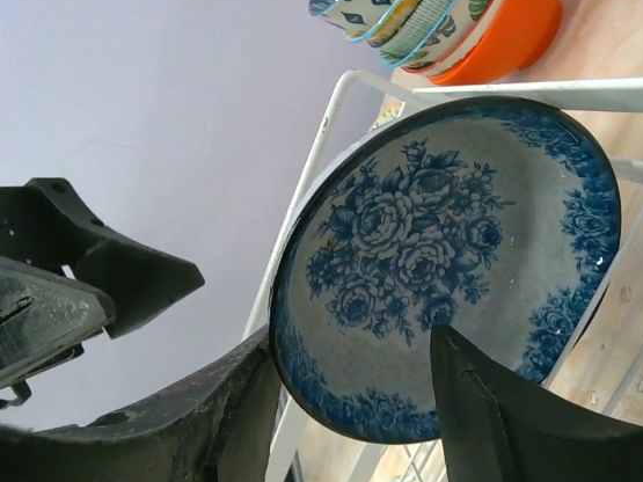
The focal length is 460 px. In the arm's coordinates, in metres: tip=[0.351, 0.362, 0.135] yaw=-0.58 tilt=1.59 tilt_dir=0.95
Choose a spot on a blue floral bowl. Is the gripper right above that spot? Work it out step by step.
Blue floral bowl: pixel (469, 218)
Spot straight below the gripper: (359, 335)
Gap right in the picture ≈ 0.035 m
Gap up in the picture ≈ 0.036 m
Picture right, in the arm's axes = (cos(yaw), sin(yaw)) = (cos(-0.58), sin(-0.58)) = (0.836, -0.548)
Picture up, in the arm's axes = (-sin(yaw), cos(yaw)) = (0.548, 0.836)
Move = gap right × picture right + gap up × picture up = 0.035 × (0.836, -0.548) + 0.036 × (0.548, 0.836) = (0.049, 0.011) m
Goal = tip + move = (0.351, 0.362) + (0.049, 0.011) = (0.400, 0.373) m
Distance to move = √(0.049² + 0.011²) = 0.050 m
Lined up (within 0.02 m)? 0.050 ≥ 0.02, so no
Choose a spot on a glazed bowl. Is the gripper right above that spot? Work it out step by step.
Glazed bowl: pixel (353, 12)
Spot straight below the gripper: (359, 335)
Gap right in the picture ≈ 0.030 m
Gap up in the picture ≈ 0.193 m
Picture right, in the arm's axes = (cos(yaw), sin(yaw)) = (cos(-0.58), sin(-0.58)) = (0.836, -0.548)
Picture up, in the arm's axes = (-sin(yaw), cos(yaw)) = (0.548, 0.836)
Move = gap right × picture right + gap up × picture up = 0.030 × (0.836, -0.548) + 0.193 × (0.548, 0.836) = (0.131, 0.145) m
Goal = tip + move = (0.351, 0.362) + (0.131, 0.145) = (0.482, 0.507) m
Distance to move = √(0.131² + 0.145²) = 0.195 m
Lined up (within 0.02 m)? 0.195 ≥ 0.02, so no
